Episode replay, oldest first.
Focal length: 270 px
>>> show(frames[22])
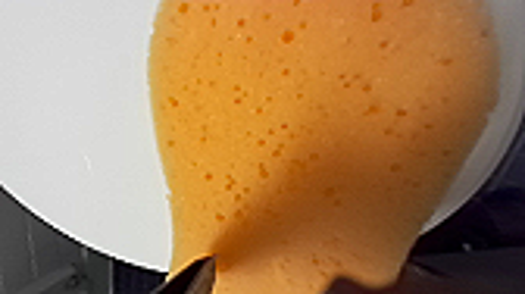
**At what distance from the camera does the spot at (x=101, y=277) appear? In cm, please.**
I'd estimate 98.1 centimeters.

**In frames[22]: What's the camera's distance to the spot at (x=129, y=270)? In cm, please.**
100.2 centimeters from the camera.

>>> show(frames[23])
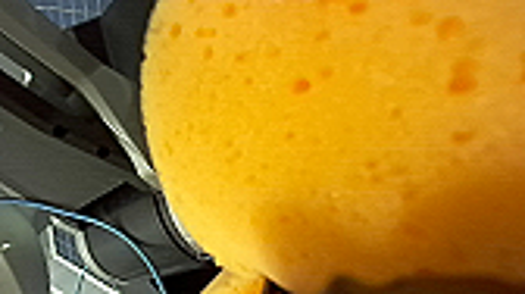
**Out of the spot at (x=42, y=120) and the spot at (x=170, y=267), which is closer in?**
The spot at (x=42, y=120), by the look of it.

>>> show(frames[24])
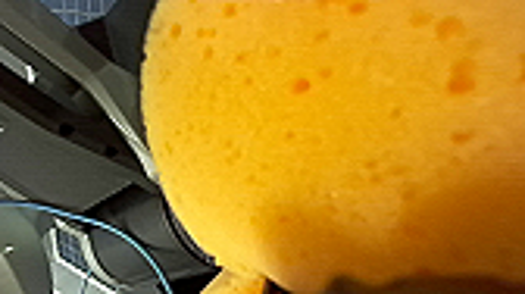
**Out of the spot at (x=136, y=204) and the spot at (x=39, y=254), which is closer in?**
Pretty sure it's the spot at (x=136, y=204).

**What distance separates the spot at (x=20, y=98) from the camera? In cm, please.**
Roughly 16.7 centimeters.

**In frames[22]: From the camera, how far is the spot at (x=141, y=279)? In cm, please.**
Close to 99.5 centimeters.

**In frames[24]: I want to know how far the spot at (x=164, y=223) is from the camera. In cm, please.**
21.3 centimeters or so.

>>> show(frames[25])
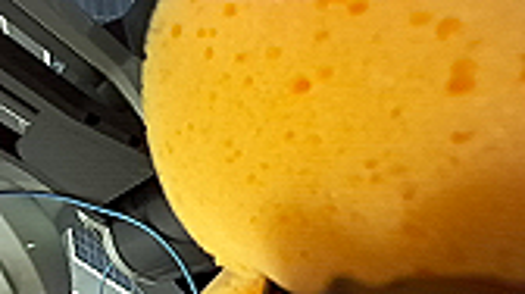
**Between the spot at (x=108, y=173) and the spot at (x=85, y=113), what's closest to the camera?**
The spot at (x=85, y=113) sits closer.

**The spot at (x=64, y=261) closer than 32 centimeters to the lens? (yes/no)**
no

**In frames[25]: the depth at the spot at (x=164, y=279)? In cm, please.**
It's 28.5 centimeters away.

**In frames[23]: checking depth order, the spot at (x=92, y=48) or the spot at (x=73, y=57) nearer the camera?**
The closer one is the spot at (x=73, y=57).

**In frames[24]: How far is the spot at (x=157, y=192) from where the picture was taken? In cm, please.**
Roughly 21.2 centimeters from the viewpoint.

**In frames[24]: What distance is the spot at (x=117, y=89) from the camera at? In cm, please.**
About 20.7 centimeters.

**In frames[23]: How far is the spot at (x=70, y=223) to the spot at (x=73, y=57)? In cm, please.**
Roughly 16.2 centimeters.

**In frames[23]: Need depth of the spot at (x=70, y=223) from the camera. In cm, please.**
Maybe 26.8 centimeters.

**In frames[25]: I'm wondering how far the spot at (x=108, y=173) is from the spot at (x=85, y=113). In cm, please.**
About 5.4 centimeters.

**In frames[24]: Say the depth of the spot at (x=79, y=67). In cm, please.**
Close to 19.7 centimeters.

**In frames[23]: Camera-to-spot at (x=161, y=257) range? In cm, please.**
24.1 centimeters from the camera.

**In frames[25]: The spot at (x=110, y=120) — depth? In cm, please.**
18.6 centimeters, roughly.

